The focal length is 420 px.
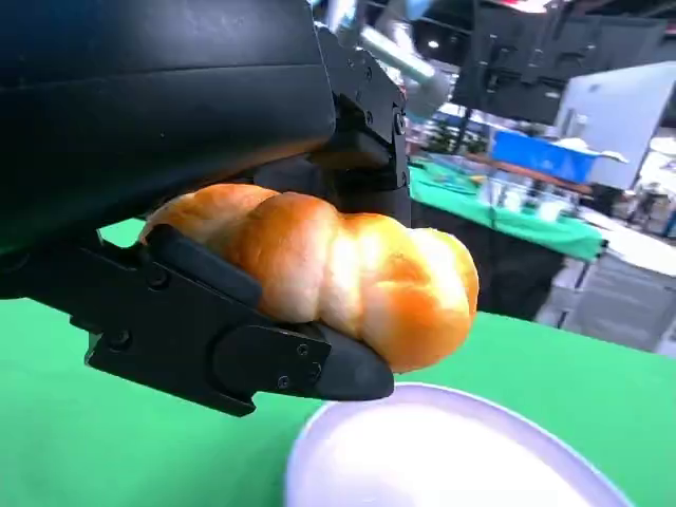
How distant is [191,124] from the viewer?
6.5cm

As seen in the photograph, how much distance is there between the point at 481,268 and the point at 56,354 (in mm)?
859

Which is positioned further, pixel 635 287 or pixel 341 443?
pixel 635 287

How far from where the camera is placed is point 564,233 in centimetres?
92.0

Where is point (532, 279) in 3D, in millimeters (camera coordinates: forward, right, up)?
(963, 439, -57)

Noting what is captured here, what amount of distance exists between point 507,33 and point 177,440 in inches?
103.29

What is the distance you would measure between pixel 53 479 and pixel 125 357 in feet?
0.564

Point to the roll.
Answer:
[338,269]

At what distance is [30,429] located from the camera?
0.707ft

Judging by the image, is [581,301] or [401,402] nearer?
[401,402]

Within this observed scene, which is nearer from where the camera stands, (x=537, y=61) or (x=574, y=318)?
(x=574, y=318)

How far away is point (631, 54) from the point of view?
211.3 cm

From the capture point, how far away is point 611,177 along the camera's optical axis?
1.154m

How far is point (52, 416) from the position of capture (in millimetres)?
226

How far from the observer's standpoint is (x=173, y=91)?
6.3 centimetres

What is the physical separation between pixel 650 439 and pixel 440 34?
3824 mm

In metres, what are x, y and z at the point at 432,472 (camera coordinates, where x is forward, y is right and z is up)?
(0.248, 0.053, -0.131)

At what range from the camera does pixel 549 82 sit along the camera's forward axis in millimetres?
2260
